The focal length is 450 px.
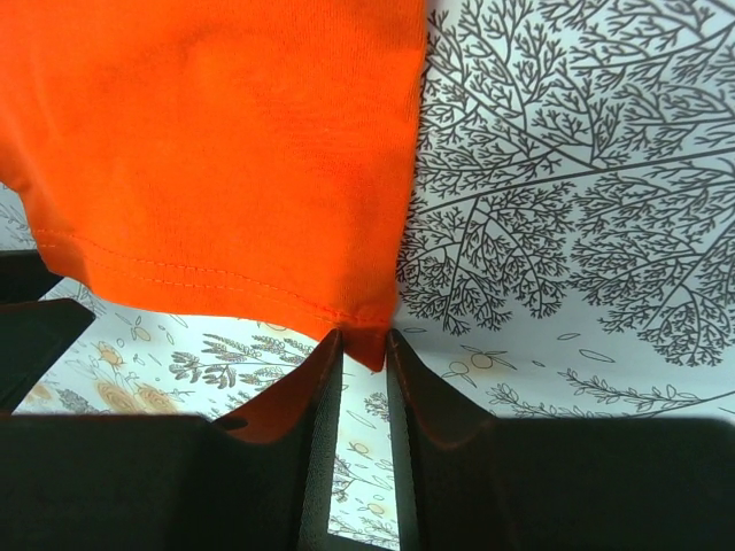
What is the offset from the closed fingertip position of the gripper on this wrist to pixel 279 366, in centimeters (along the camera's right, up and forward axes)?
(-3.5, -1.7, 3.9)

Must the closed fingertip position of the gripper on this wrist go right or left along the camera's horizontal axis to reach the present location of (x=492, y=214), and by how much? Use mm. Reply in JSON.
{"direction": "right", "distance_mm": 32}

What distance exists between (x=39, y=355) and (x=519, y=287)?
16.2 cm

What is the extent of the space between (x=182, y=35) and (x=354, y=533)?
266mm

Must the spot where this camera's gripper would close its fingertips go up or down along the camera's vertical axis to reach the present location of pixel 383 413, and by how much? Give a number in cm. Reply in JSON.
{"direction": "down", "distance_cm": 3.4}

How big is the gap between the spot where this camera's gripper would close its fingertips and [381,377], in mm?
24

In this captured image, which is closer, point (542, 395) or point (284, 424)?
point (284, 424)

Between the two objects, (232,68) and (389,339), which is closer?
(232,68)

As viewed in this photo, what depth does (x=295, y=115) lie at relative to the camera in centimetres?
11.0

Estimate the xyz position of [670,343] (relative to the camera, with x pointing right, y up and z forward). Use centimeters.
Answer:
(7.6, -1.6, 11.3)

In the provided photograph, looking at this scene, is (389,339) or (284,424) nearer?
(284,424)

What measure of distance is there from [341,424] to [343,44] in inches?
5.98

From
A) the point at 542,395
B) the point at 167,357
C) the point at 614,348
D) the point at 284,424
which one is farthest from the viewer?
the point at 167,357

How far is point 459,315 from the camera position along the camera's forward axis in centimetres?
13.4

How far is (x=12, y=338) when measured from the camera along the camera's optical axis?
0.150 m

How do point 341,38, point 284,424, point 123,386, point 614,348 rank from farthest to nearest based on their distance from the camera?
point 123,386
point 614,348
point 341,38
point 284,424

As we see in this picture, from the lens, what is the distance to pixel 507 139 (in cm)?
9.8

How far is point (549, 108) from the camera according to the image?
9.1 cm

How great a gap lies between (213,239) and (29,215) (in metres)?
0.083

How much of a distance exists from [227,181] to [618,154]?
10.1 centimetres

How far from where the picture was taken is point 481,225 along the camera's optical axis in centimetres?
11.3

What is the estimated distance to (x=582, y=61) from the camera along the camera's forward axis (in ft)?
0.277

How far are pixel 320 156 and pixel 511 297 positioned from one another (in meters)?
0.063

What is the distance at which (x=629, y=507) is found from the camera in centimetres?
3.0

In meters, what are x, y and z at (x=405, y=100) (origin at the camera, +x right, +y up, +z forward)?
(0.008, 0.040, 0.099)

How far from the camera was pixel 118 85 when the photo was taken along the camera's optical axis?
4.75 inches

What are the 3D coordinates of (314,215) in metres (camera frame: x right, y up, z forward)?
(-0.015, 0.018, 0.128)
